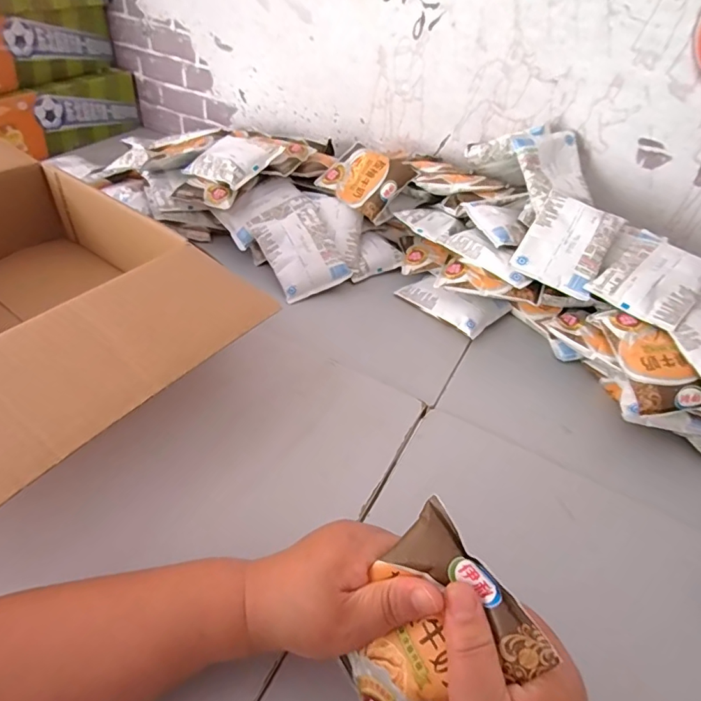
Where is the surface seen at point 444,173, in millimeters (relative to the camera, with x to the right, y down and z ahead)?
(132, -250, 677)

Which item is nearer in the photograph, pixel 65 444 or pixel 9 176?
pixel 65 444

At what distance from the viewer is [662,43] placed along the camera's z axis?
55.8cm

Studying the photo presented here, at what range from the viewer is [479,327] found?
1.966 ft

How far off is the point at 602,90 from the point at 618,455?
1.507 feet

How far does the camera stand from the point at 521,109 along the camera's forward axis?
2.194 ft

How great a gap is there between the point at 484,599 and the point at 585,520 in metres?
0.219

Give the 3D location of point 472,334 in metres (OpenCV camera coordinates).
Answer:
(0.151, -0.019, 0.595)

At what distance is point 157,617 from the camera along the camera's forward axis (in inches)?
11.01

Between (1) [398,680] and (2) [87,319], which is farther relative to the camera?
(2) [87,319]

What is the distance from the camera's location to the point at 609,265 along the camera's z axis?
555mm

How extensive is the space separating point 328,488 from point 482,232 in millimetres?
376

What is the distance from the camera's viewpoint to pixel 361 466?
453 millimetres

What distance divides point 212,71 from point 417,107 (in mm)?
396

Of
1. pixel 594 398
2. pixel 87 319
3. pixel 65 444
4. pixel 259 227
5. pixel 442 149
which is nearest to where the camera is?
pixel 65 444

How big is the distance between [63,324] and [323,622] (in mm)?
310

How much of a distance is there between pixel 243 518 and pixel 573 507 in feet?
0.967

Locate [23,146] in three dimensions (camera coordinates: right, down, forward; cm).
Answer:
(-57.5, -35.9, 84.2)

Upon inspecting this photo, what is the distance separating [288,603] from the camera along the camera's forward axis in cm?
27.9

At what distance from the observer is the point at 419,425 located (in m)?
0.498

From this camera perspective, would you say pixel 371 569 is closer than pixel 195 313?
Yes

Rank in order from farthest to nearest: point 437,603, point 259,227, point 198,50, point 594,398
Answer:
1. point 198,50
2. point 259,227
3. point 594,398
4. point 437,603

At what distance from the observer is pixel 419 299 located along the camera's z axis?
64.2 cm
